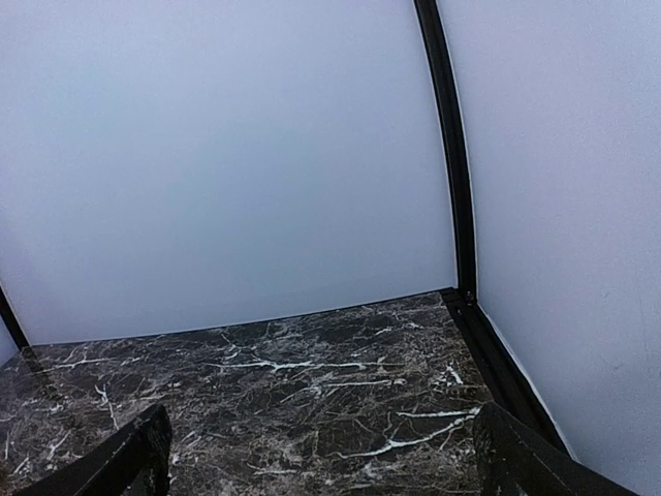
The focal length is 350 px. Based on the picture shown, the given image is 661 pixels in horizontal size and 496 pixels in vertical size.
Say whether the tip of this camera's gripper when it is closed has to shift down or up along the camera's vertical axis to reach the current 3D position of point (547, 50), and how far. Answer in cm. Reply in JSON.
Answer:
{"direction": "up", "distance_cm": 23.0}

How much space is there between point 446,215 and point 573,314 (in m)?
0.345

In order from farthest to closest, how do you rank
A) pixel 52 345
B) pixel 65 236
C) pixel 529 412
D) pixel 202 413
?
1. pixel 52 345
2. pixel 65 236
3. pixel 202 413
4. pixel 529 412

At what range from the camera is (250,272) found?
2.180ft

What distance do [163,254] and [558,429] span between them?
2.360 feet

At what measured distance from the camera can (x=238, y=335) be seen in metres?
0.629

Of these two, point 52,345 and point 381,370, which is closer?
point 381,370

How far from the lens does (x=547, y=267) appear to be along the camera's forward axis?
33.8 centimetres

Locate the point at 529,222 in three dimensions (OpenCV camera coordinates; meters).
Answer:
(0.248, -0.031, 0.371)

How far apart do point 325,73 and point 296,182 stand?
0.634ft

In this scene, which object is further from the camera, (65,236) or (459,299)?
(65,236)

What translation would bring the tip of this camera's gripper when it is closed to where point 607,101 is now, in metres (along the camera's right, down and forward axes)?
(0.211, -0.160, 0.092)

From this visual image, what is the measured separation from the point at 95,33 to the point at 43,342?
2.716 feet

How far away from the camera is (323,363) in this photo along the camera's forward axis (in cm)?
50.4

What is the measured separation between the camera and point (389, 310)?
0.601 metres

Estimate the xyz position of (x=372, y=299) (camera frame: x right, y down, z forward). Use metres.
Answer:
(0.099, 0.096, 0.671)

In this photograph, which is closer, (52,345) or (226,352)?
(226,352)

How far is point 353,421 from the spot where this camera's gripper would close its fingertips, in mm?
329

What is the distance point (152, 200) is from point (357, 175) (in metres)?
0.391

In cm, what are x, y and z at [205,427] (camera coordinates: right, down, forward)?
(-15.4, 23.7, 41.4)

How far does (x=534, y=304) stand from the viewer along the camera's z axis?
1.259ft

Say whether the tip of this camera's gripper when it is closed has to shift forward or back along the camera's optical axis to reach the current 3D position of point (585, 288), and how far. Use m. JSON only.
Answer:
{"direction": "forward", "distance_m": 0.174}

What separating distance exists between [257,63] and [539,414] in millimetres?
663

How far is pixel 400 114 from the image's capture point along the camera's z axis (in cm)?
55.6

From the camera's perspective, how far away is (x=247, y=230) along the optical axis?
0.637 meters

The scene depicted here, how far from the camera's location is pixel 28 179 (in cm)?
62.4

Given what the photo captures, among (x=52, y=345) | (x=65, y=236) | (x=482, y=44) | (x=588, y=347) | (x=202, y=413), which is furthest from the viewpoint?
(x=52, y=345)
